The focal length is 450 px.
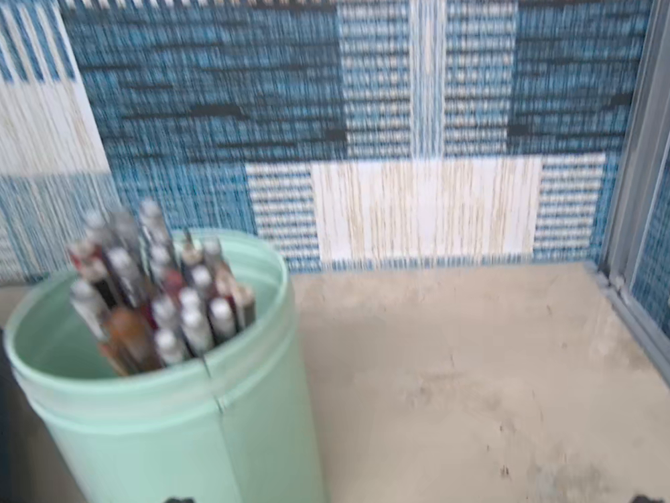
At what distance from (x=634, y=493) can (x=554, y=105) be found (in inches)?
14.21

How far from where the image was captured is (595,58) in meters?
0.439

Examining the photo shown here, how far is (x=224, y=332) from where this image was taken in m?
0.168

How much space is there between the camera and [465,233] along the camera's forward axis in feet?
1.720

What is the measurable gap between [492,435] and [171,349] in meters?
0.239

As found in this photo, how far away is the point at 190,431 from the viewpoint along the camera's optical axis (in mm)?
170

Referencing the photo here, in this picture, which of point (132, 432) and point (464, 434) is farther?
point (464, 434)

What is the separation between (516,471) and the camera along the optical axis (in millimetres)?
276

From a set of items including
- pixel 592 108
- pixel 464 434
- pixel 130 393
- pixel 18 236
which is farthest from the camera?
pixel 18 236

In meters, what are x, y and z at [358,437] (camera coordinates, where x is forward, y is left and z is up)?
(0.320, -0.018, -0.124)

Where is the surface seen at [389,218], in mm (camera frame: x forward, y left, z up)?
(527, -67, 36)

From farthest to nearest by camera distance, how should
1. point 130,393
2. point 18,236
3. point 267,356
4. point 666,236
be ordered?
1. point 18,236
2. point 666,236
3. point 267,356
4. point 130,393

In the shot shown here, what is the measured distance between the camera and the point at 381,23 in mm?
453

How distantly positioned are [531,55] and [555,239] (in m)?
0.198

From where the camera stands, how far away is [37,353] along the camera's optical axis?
201 mm

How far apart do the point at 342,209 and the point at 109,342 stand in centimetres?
39.1

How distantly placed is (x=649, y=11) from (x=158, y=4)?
47.7cm

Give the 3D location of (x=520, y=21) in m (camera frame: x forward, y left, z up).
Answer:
(0.436, -0.186, 0.214)

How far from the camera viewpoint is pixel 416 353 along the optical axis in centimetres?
38.6

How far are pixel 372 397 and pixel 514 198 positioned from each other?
0.288m

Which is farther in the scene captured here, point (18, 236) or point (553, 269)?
point (18, 236)

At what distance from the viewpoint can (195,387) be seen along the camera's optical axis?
6.42 inches

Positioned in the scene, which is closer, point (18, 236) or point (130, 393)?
point (130, 393)
